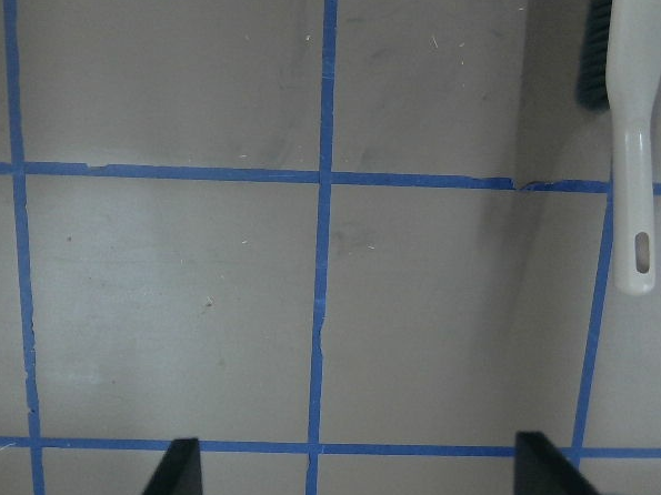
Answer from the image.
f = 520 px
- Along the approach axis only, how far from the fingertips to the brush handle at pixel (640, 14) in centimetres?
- 20.9 centimeters.
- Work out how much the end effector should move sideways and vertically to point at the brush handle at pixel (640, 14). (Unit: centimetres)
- 20.5 centimeters right, 20.4 centimeters up.
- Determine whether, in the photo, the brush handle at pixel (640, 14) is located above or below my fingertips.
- Above.
